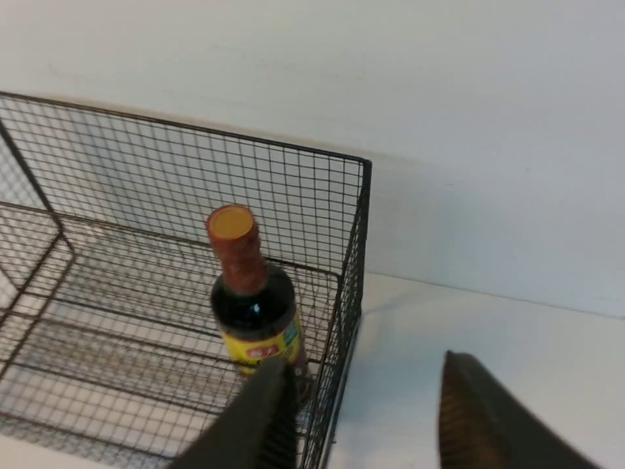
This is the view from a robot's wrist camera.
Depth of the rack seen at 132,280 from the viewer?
About 28.3 inches

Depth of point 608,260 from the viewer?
About 22.8 inches

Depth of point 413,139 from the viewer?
About 20.9 inches

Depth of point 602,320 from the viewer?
About 25.5 inches

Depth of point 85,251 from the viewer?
About 29.6 inches

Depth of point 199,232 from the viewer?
About 29.0 inches

